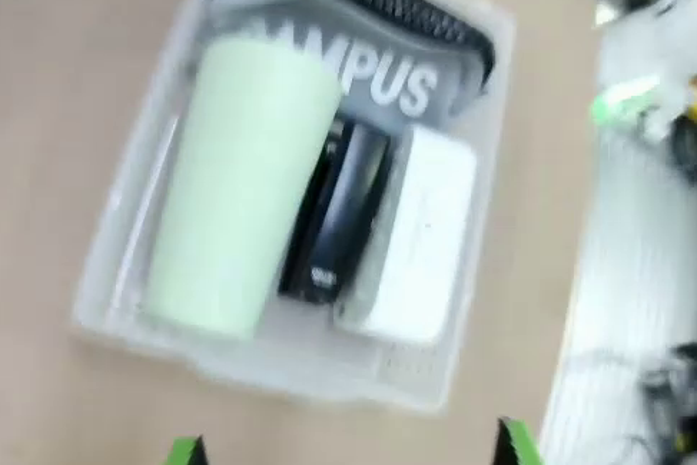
1. Which direction would be a mistaken instruction for sliding from the pouch over to the cup in this image, left or right?
right
2. If you counted objects on each side of the photo's vertical midline, which side's count, left or right, would include the cup?
left
3. Suppose the wrist-camera picture is spun 180 degrees. Of the pouch or the cup, which ends up closer to the image's bottom?
the pouch
